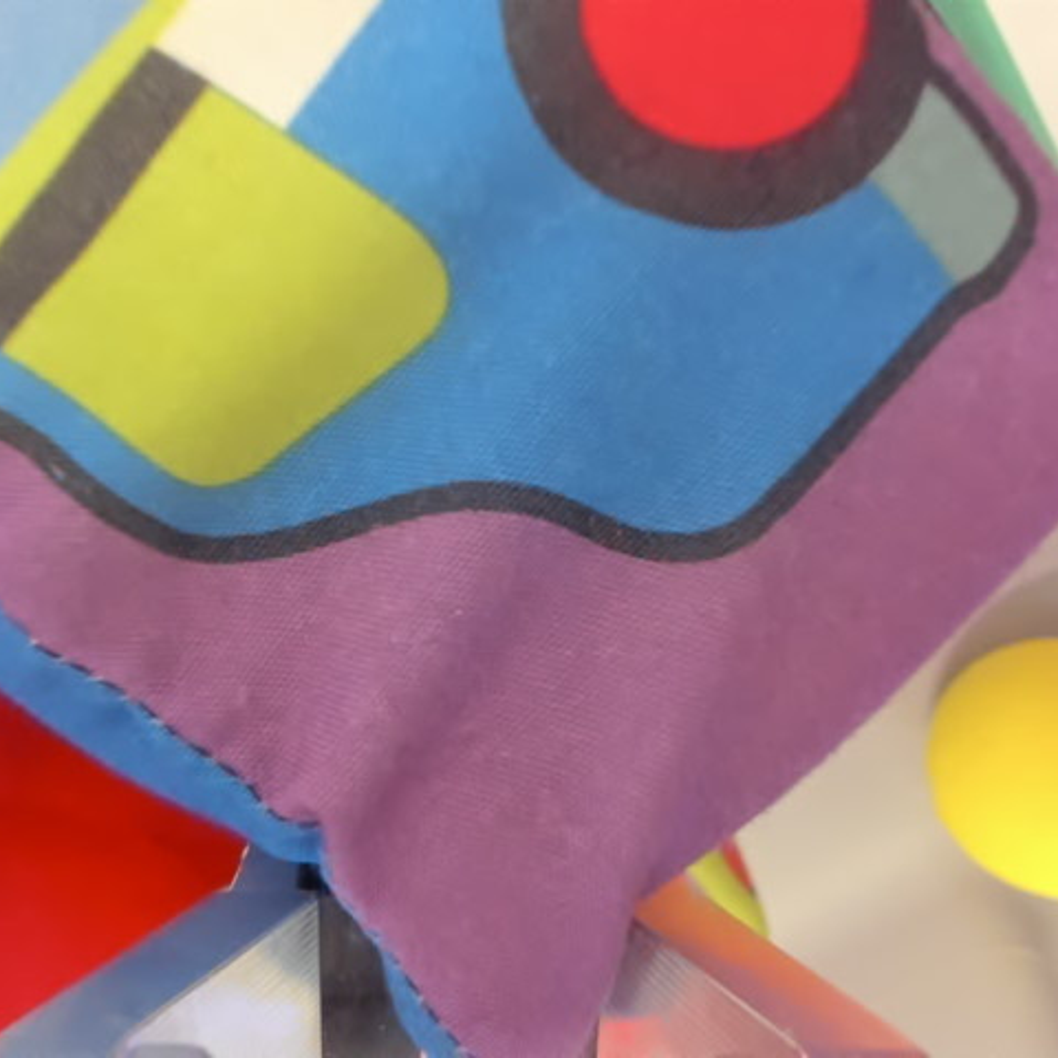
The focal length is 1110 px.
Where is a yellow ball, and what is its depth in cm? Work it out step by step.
Position in the image: (1050, 765)
Opposite edges: (1044, 640), (1044, 895)
Size in pixels = 895 − 640 = 255 px
Physical size ≈ 6.0 cm
Distance = focal length × physical size ÷ size in pixels = 1110 × 6.0 ÷ 255 = 26.1 cm
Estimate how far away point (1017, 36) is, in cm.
17.9
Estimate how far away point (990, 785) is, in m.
0.261
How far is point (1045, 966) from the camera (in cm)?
31.2
